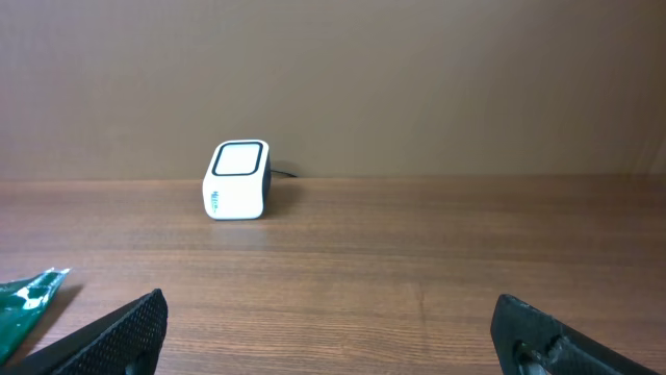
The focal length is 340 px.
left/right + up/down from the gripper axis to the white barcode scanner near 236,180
139 mm left, 126 mm down
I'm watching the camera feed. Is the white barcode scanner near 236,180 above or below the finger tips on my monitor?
Above
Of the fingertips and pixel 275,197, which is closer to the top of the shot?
Pixel 275,197
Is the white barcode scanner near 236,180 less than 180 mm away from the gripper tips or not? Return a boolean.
False
